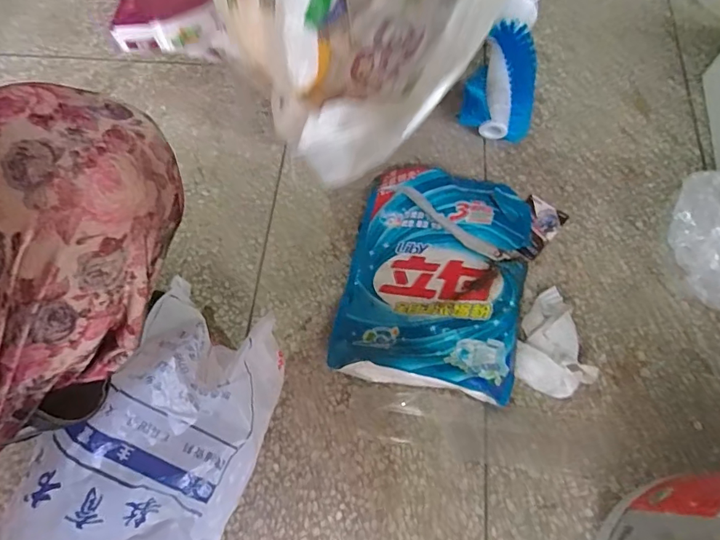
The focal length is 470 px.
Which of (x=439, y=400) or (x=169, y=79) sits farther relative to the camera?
(x=169, y=79)

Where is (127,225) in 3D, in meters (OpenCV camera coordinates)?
(-0.117, -0.022, 0.239)

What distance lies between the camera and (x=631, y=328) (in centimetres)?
56.8

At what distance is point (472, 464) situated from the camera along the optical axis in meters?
0.520

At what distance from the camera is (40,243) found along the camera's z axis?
0.729 feet

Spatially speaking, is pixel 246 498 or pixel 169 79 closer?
pixel 246 498

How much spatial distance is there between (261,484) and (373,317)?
0.747ft

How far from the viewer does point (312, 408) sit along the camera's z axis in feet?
1.827

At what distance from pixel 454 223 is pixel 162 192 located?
1.422 ft

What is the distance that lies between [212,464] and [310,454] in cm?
13.7

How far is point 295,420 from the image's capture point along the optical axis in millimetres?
551

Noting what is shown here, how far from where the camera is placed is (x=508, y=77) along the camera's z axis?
65.5cm

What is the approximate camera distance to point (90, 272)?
24.2cm

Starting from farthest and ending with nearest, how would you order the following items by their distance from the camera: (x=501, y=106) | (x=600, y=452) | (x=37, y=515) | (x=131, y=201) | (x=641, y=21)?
(x=641, y=21)
(x=501, y=106)
(x=600, y=452)
(x=37, y=515)
(x=131, y=201)

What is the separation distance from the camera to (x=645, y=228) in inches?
24.49

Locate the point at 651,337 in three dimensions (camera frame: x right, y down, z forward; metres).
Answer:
(0.345, 0.080, 0.562)

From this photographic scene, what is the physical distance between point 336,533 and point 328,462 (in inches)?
2.79

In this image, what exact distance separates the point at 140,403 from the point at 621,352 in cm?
52.0

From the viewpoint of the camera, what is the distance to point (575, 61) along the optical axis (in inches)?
28.96

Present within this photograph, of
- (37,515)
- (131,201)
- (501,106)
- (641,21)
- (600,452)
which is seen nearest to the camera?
(131,201)

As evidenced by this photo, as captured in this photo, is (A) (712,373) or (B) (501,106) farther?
(B) (501,106)

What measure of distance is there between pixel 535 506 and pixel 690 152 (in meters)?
0.519

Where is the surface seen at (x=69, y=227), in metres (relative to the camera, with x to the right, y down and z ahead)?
(-0.137, -0.020, 0.224)
